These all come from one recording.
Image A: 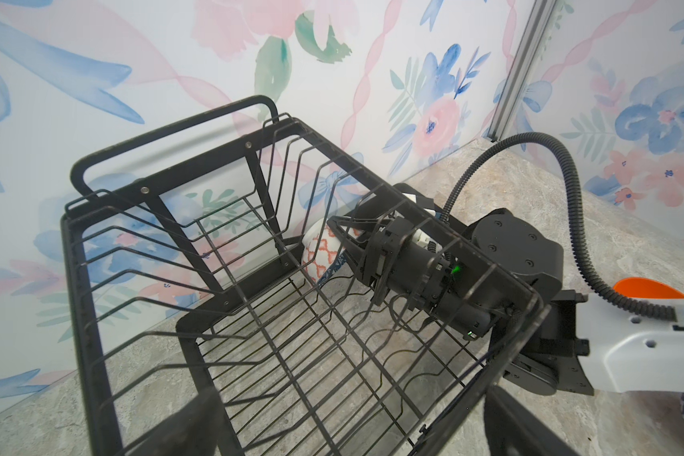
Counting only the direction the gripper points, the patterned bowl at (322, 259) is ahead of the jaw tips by 22.9 centimetres.
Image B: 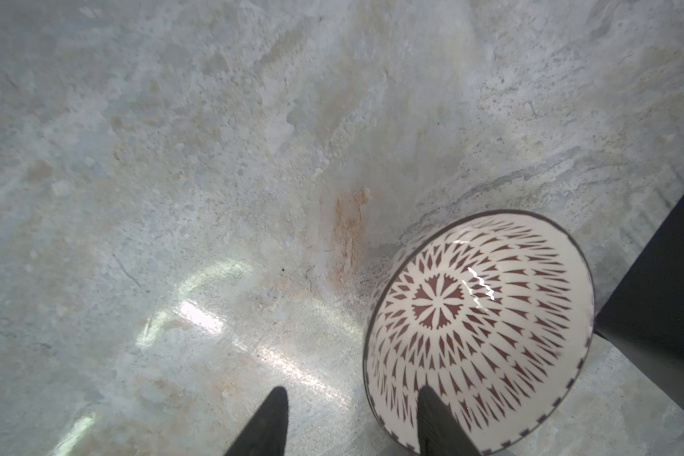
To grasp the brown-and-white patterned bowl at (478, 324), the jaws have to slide right.
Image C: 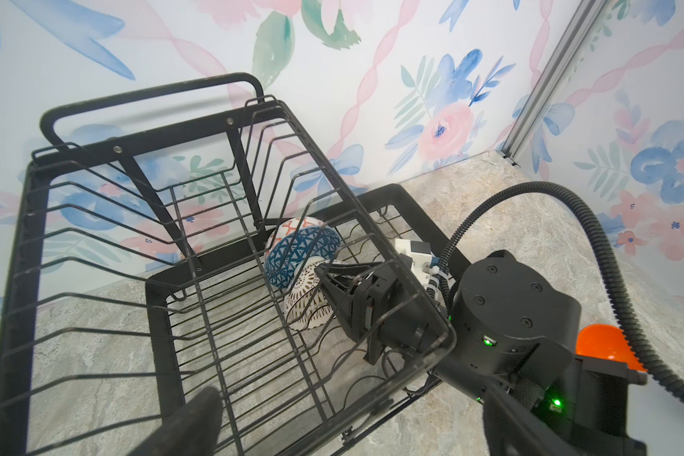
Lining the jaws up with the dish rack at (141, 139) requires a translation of 18.1 centimetres to the left and 6.1 centimetres up.
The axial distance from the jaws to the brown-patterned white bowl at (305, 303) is 22.4 centimetres.
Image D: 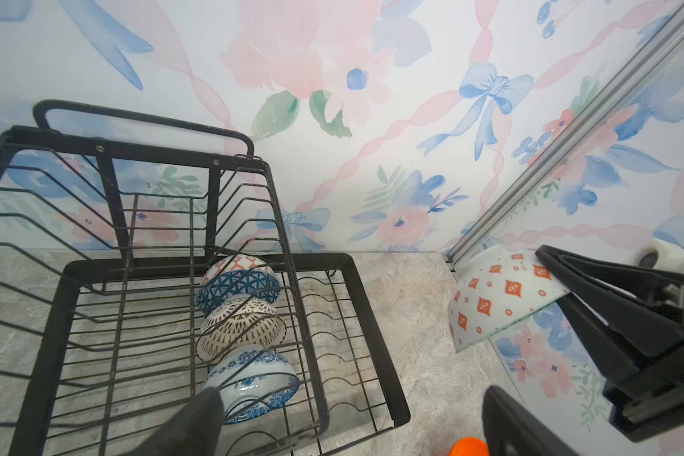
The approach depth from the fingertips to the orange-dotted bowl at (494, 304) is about 9.0 centimetres.
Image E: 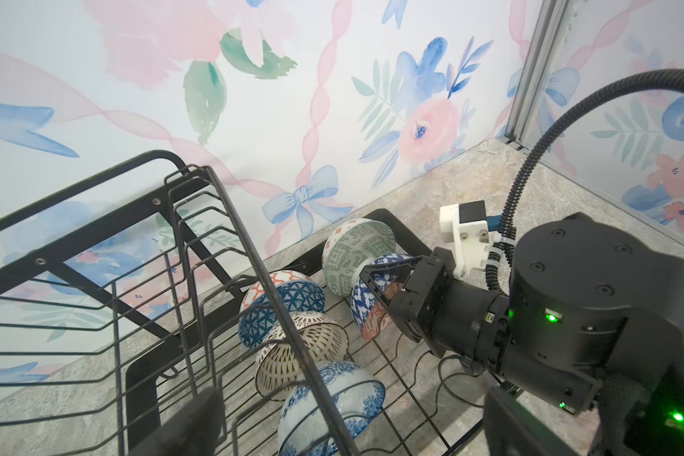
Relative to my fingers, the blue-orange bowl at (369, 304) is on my right.
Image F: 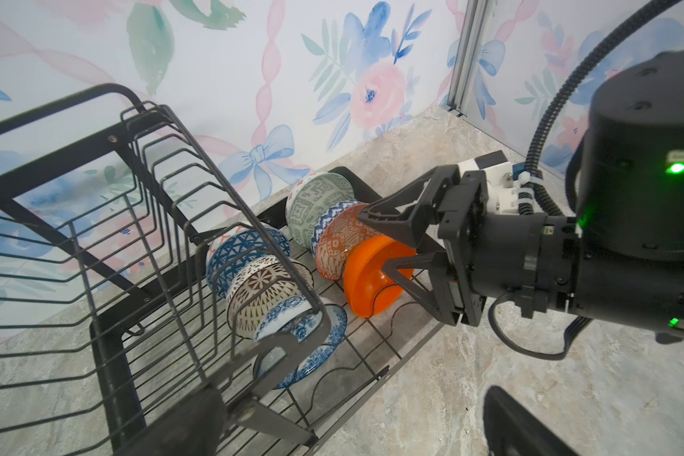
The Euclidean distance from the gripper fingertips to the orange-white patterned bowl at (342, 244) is 25.1 centimetres.
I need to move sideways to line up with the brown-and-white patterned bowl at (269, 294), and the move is 9.5 centimetres to the left.
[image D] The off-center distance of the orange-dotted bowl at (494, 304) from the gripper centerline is 10.1 centimetres to the right.
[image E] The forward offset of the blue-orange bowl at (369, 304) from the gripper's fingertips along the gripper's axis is 18.0 centimetres.
